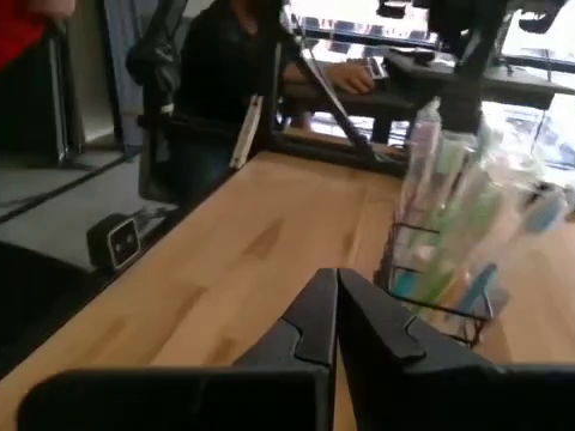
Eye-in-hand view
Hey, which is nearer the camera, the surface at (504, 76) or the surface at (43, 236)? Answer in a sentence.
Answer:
In the comparison between the surface at (504, 76) and the surface at (43, 236), the closer to the camera is the surface at (504, 76).
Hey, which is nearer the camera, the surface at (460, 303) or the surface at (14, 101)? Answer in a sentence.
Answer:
In the comparison between the surface at (460, 303) and the surface at (14, 101), the closer to the camera is the surface at (460, 303).
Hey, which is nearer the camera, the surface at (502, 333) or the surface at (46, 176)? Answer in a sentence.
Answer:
In the comparison between the surface at (502, 333) and the surface at (46, 176), the closer to the camera is the surface at (502, 333).
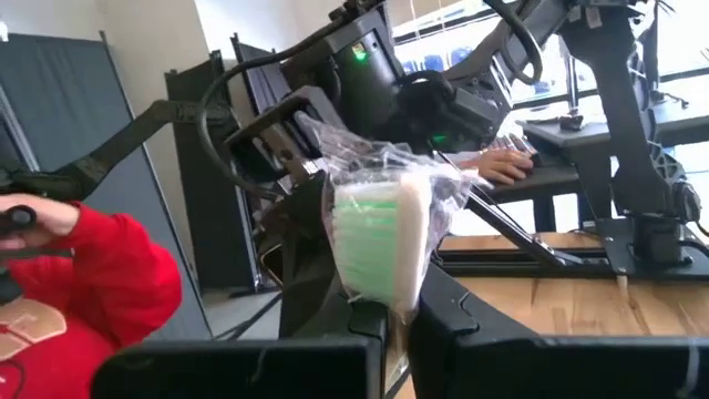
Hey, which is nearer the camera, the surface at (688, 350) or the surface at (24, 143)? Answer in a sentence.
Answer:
In the comparison between the surface at (688, 350) and the surface at (24, 143), the closer to the camera is the surface at (688, 350).
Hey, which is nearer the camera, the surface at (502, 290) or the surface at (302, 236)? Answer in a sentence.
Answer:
In the comparison between the surface at (502, 290) and the surface at (302, 236), the closer to the camera is the surface at (302, 236).
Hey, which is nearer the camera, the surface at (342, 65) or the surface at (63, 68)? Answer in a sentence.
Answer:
In the comparison between the surface at (342, 65) and the surface at (63, 68), the closer to the camera is the surface at (342, 65).
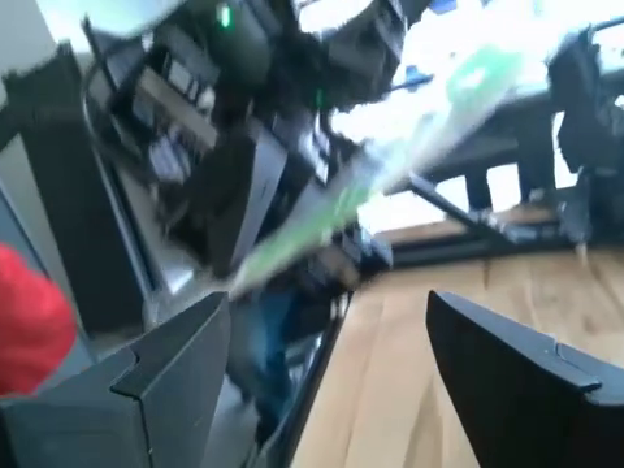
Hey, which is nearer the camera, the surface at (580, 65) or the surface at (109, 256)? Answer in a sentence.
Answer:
In the comparison between the surface at (580, 65) and the surface at (109, 256), the closer to the camera is the surface at (580, 65).
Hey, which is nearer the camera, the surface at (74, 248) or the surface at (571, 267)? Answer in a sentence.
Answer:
In the comparison between the surface at (74, 248) and the surface at (571, 267), the closer to the camera is the surface at (571, 267).
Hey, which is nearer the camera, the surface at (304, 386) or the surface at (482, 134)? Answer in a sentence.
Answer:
In the comparison between the surface at (304, 386) and the surface at (482, 134), the closer to the camera is the surface at (304, 386).
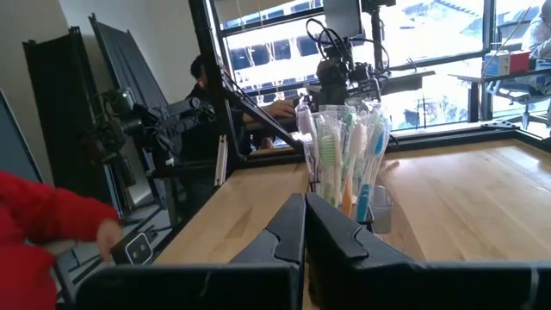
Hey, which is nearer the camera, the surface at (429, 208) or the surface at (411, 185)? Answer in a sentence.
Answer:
In the comparison between the surface at (429, 208) and the surface at (411, 185), the closer to the camera is the surface at (429, 208).
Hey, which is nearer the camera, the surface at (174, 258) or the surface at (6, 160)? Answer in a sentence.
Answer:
In the comparison between the surface at (174, 258) and the surface at (6, 160), the closer to the camera is the surface at (174, 258).
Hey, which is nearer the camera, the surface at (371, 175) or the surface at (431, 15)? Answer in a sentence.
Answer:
In the comparison between the surface at (371, 175) and the surface at (431, 15), the closer to the camera is the surface at (371, 175).
